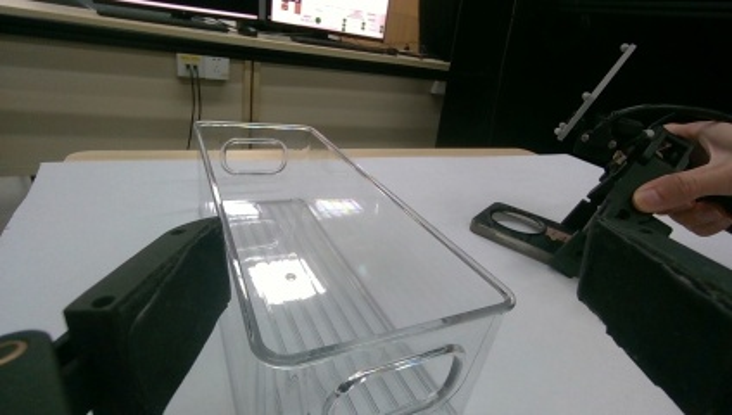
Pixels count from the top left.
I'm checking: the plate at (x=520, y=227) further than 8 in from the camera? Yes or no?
yes
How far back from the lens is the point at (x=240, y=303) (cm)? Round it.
around 12 cm
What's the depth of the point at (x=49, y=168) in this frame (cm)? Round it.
around 35 cm
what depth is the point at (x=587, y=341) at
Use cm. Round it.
around 25 cm
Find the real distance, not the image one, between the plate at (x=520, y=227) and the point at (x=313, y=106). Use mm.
around 1383 mm
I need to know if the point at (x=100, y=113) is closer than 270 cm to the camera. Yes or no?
yes
